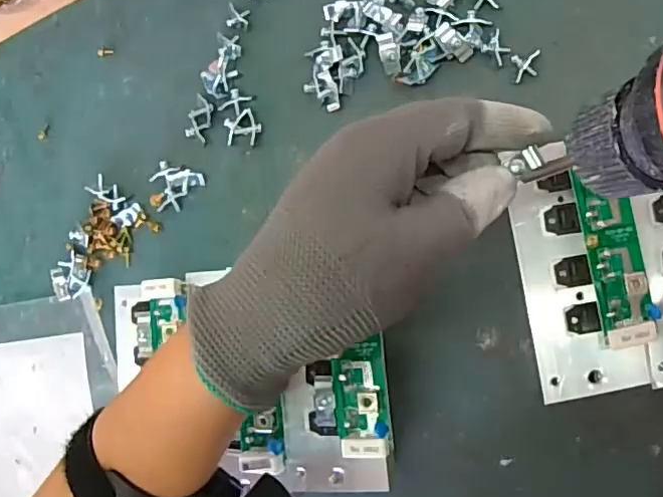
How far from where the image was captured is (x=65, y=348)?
43.9 centimetres

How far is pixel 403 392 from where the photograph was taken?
358 mm

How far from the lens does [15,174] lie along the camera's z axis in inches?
18.99

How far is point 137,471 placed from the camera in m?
0.21

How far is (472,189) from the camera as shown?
221mm

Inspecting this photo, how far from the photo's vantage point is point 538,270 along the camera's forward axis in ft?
0.96

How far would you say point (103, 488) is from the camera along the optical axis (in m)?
0.21

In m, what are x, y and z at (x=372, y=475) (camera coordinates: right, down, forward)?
(0.017, 0.118, 0.309)

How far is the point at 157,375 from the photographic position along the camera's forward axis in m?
0.21

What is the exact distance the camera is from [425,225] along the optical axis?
0.21 m
